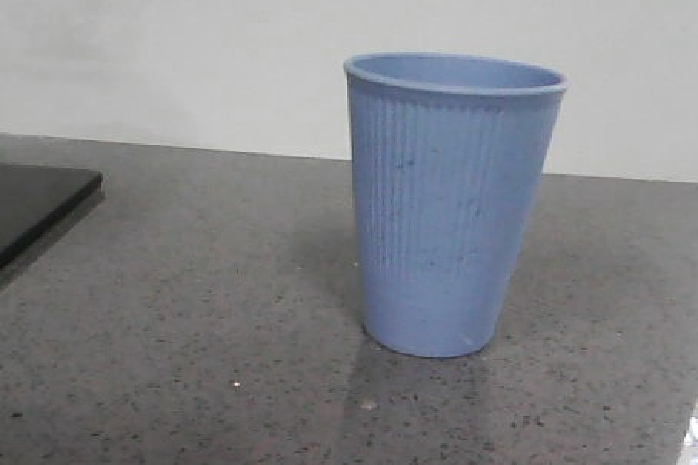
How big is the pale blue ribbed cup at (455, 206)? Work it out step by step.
Real span ≈ 12.4 cm
Edge pixels: (455, 56), (455, 354)
Apparent span = 354 - 56 = 298 px
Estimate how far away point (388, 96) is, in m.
0.25
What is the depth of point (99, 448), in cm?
24.2
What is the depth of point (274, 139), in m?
0.56
